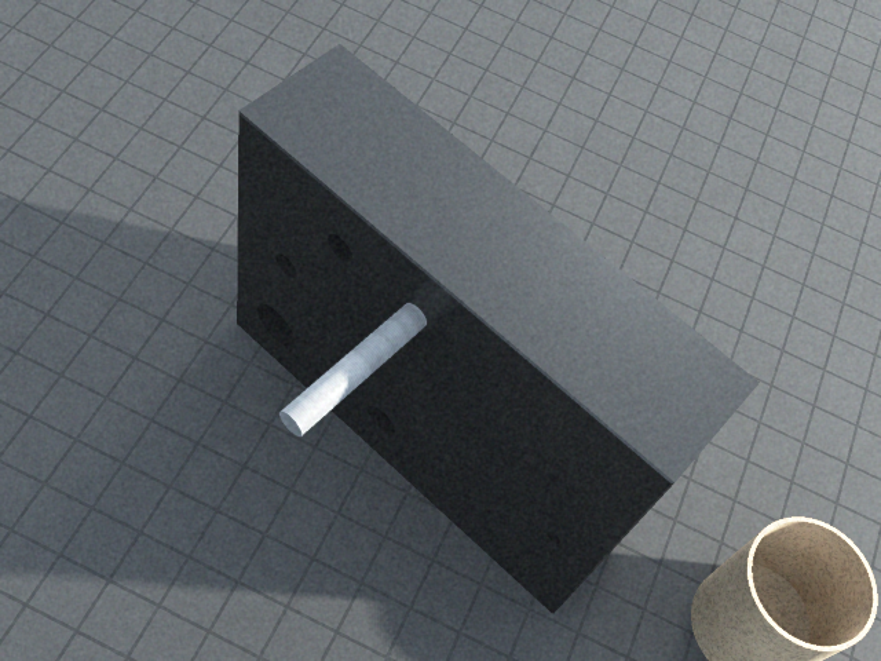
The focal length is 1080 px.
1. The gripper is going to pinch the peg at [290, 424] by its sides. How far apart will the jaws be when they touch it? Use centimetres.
0.7 cm
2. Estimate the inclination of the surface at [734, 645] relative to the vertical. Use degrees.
1 deg
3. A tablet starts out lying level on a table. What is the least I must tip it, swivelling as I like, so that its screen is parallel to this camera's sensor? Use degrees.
32 deg
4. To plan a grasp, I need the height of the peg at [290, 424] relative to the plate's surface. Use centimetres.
4.2 cm
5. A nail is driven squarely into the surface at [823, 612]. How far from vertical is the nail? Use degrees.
89 deg
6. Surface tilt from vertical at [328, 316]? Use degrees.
0 deg
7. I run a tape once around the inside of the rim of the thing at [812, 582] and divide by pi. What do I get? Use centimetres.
3.4 cm
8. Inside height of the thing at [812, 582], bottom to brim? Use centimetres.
3.7 cm
